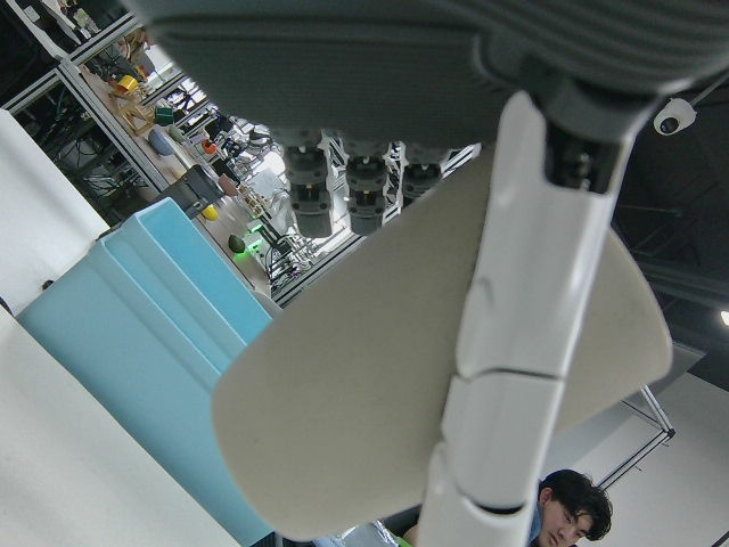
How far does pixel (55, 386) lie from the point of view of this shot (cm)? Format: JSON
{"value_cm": 39.8}

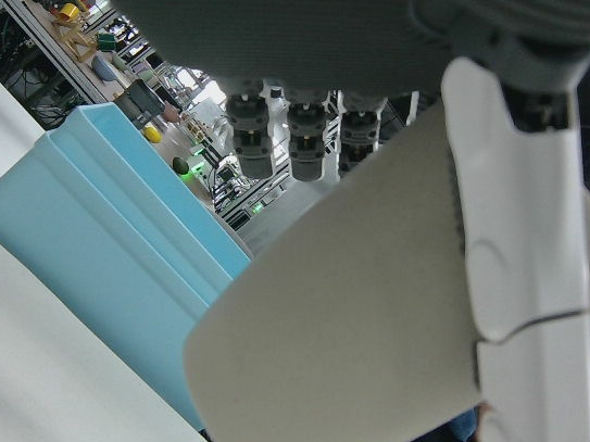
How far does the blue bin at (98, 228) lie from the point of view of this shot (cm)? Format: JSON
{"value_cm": 43.5}

